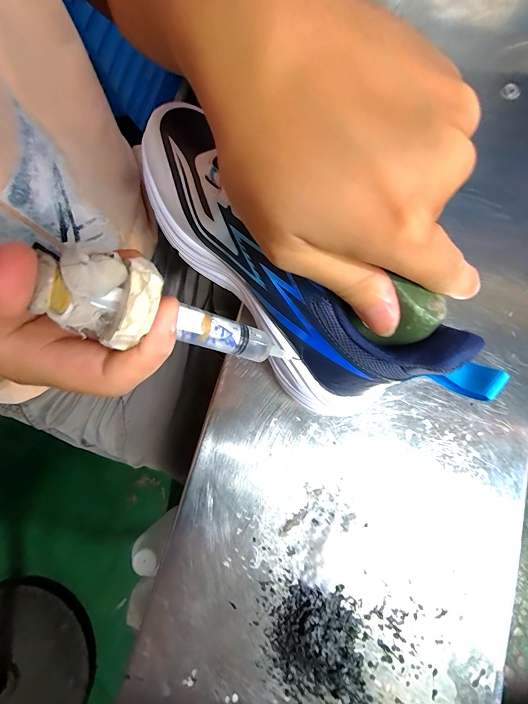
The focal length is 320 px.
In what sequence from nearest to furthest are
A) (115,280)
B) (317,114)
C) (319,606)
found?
(317,114)
(115,280)
(319,606)

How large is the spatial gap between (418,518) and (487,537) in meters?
0.046

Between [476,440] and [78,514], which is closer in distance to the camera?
[476,440]

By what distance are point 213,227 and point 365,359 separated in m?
0.113

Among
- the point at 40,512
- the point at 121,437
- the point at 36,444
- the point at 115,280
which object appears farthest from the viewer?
the point at 36,444

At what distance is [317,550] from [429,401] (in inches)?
5.24

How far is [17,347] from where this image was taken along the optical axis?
12.2 cm

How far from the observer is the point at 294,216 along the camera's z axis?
0.105 m

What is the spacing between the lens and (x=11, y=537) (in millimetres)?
964

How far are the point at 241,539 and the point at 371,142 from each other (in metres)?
0.241

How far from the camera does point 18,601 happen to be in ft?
2.945

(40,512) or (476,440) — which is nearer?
(476,440)

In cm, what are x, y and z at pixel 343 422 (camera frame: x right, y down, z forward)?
(6.0, 5.3, 23.9)

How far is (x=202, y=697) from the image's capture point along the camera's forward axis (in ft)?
0.686

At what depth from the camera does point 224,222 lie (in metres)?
0.175

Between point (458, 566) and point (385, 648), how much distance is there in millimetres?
72

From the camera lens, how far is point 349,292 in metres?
0.133

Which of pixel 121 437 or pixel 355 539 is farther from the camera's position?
pixel 121 437

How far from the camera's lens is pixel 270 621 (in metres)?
0.216

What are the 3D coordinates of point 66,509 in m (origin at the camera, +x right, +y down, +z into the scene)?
(-0.660, 0.528, 1.064)

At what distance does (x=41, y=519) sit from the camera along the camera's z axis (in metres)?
1.022

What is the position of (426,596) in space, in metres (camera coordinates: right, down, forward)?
(0.110, 0.166, 0.216)

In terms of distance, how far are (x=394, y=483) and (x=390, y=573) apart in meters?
0.059
